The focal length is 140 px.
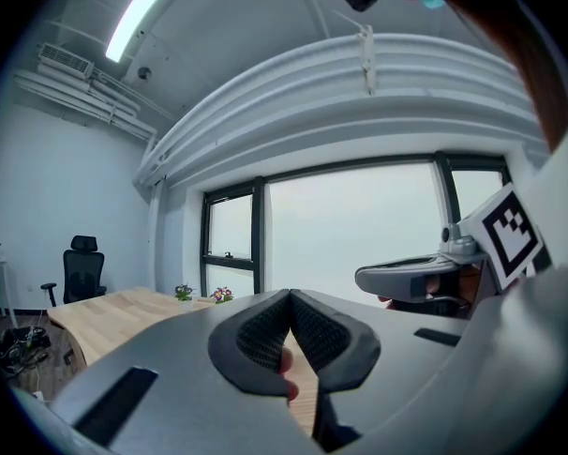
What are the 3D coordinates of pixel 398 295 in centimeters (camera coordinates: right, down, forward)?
(10.2, 6.2, 9.9)

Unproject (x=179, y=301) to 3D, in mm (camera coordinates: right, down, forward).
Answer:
(-569, 409, 625)

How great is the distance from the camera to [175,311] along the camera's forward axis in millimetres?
606

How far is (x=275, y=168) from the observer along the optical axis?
1.23m

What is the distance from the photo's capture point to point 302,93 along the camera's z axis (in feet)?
2.12

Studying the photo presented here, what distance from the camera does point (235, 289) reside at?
1499mm

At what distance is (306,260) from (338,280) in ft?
1.04

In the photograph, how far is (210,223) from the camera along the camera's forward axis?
5.755 feet

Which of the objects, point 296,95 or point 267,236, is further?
point 267,236

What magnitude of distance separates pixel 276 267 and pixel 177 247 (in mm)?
1294

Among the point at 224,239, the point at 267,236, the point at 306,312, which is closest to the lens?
the point at 306,312

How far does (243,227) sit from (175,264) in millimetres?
1069

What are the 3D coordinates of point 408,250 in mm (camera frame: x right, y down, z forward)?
(960, 190, 881)

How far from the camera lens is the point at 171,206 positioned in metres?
1.74

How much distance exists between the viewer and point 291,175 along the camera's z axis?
4.234ft

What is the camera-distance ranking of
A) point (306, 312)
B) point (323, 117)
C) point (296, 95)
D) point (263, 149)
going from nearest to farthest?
1. point (306, 312)
2. point (296, 95)
3. point (323, 117)
4. point (263, 149)

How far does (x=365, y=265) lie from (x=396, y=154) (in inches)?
37.18

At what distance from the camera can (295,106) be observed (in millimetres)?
744

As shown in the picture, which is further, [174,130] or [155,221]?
[155,221]

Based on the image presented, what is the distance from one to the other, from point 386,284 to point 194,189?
205.2 cm

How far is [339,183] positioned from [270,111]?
78.9cm

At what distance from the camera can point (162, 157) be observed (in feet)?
4.38

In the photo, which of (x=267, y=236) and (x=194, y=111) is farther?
(x=267, y=236)
